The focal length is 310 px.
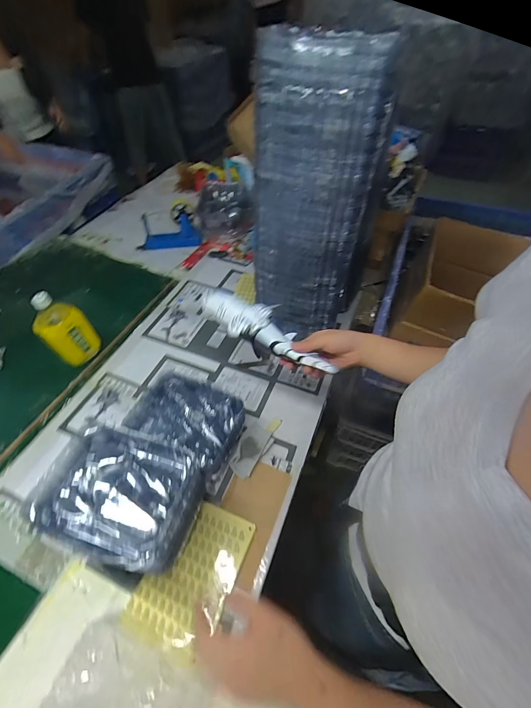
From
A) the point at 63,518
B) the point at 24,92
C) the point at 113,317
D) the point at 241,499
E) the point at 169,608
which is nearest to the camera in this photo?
the point at 63,518

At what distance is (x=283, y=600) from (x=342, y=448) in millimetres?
644

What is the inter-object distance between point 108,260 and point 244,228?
1.690ft

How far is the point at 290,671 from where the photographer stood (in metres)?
0.276

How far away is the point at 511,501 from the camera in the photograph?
172 mm

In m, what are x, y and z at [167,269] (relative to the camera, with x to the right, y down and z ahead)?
(-0.350, -0.301, 1.088)

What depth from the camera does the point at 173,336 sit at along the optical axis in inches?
34.53

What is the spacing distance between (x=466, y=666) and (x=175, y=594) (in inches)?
18.85

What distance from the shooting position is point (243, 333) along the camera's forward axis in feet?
1.731

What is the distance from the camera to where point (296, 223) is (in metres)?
0.561

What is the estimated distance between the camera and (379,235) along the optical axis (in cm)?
89.7

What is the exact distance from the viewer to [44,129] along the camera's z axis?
138.6 centimetres

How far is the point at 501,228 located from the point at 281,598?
4.284ft

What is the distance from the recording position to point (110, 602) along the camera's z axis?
1.633 feet

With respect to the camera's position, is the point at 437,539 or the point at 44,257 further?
the point at 44,257

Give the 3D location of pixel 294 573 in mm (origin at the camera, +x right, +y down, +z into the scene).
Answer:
(72, 539, 751)

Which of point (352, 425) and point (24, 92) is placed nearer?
point (352, 425)

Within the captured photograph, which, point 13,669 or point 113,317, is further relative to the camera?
point 113,317

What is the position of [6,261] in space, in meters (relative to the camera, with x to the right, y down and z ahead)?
(-0.906, -0.323, 1.070)

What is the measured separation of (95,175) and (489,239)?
146.9 cm

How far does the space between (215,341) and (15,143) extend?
1.429 metres

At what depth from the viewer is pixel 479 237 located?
766mm

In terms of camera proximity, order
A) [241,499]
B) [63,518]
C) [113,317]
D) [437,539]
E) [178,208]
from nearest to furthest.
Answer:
[437,539], [63,518], [241,499], [113,317], [178,208]
